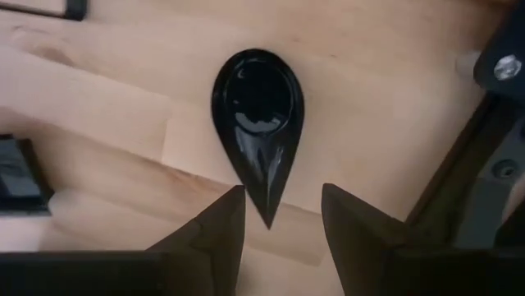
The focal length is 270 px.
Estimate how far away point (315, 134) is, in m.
0.154
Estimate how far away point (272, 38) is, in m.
0.137
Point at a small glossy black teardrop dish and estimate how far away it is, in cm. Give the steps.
Position in the image: (257, 103)
Opposite edges: (226, 152), (302, 118)
Size in the image = sqrt((302 - 226)^2 + (152 - 118)^2) = 83 px
True size ≈ 4.5 cm
Distance from the camera = focal length * true size / size in the image = 270 * 4.5 / 83 = 14.6 cm
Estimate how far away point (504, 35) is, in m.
0.107
